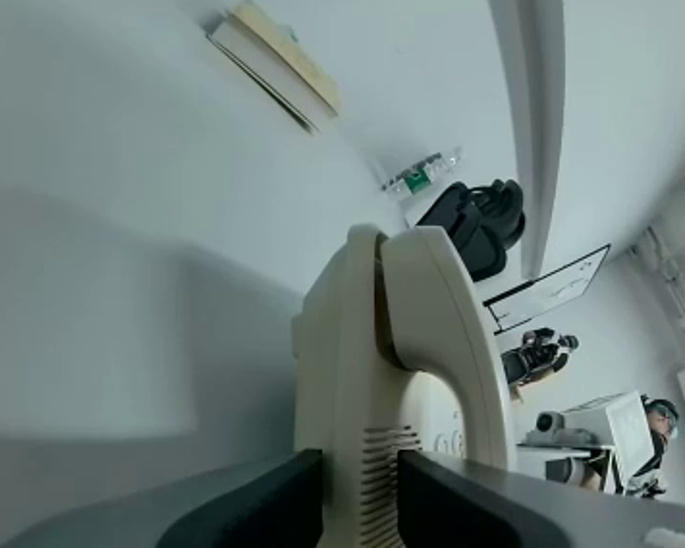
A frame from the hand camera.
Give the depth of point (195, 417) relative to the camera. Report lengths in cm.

10.6 centimetres

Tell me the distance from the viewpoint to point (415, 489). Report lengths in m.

0.074 metres

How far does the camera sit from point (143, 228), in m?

0.129 metres

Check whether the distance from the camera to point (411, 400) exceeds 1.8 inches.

Yes

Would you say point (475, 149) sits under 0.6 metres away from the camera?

No

